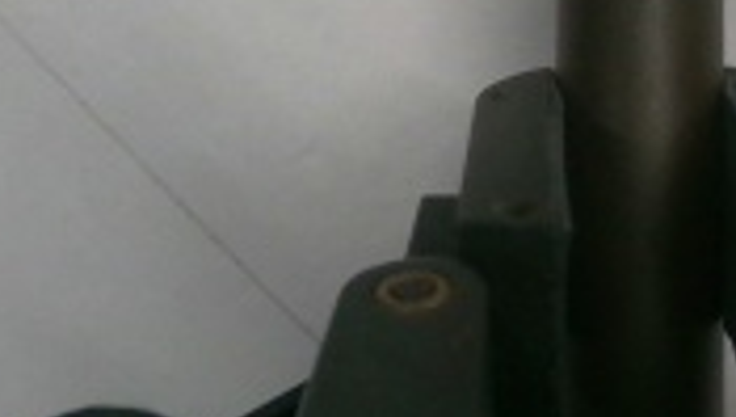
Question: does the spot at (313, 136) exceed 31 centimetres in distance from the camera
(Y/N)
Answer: N

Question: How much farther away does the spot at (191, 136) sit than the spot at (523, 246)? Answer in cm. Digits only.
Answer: 6.3

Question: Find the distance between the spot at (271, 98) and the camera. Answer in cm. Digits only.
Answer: 13.2

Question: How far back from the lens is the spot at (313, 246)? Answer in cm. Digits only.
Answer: 13.1

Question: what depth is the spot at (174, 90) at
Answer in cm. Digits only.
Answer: 13.5

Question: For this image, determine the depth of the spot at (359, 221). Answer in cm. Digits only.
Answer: 12.9

